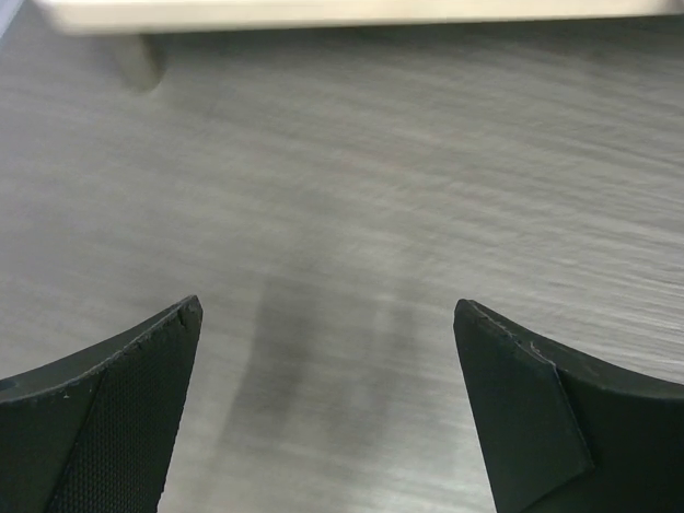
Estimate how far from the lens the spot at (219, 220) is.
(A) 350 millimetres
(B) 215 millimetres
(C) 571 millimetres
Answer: (B)
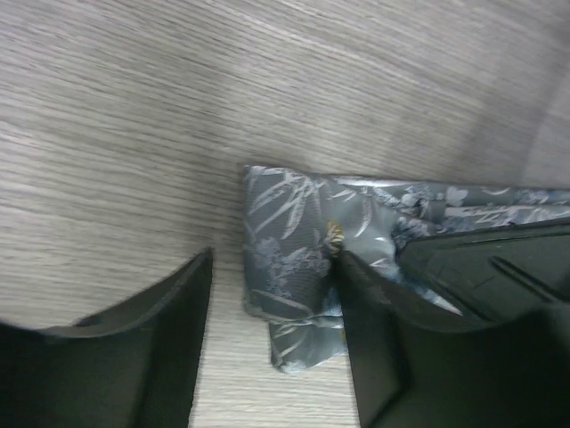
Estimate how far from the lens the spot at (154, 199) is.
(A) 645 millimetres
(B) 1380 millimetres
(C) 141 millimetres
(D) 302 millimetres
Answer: (C)
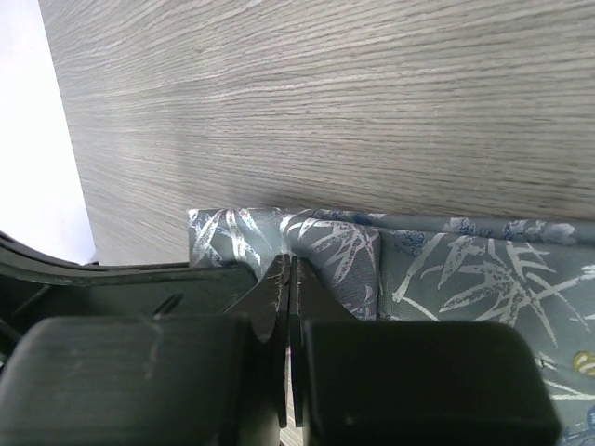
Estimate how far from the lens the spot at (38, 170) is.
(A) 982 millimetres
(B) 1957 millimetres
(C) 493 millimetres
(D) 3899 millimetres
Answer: (C)
